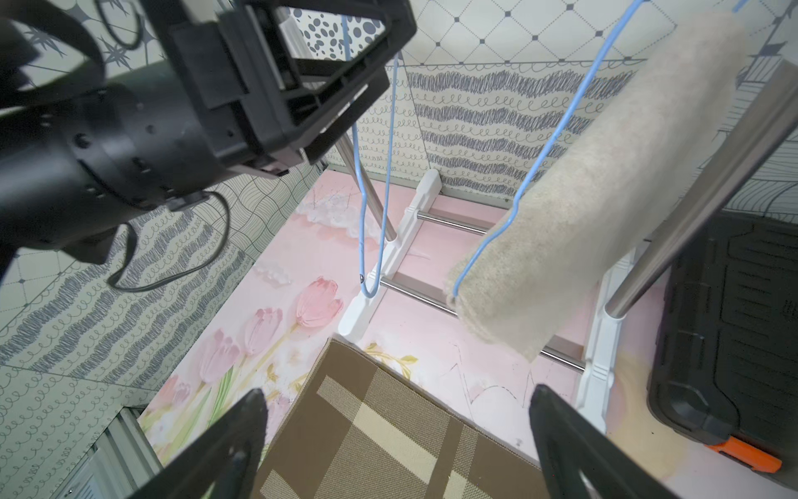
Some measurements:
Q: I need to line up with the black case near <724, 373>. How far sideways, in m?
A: About 0.351 m to the right.
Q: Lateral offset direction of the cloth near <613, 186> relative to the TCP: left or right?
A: Going by the photo, right.
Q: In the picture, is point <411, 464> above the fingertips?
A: No.
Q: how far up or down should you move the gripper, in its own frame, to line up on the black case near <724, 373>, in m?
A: Move 0.160 m down.
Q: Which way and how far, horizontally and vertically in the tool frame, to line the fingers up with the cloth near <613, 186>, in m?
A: Move 0.170 m to the right and 0.029 m up.
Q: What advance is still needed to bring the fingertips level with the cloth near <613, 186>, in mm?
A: 155 mm from the fingertips.
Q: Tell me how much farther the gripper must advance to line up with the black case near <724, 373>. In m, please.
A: Looks like 0.150 m.
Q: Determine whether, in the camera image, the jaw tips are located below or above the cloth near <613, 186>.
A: In the camera image, the jaw tips are below the cloth near <613, 186>.
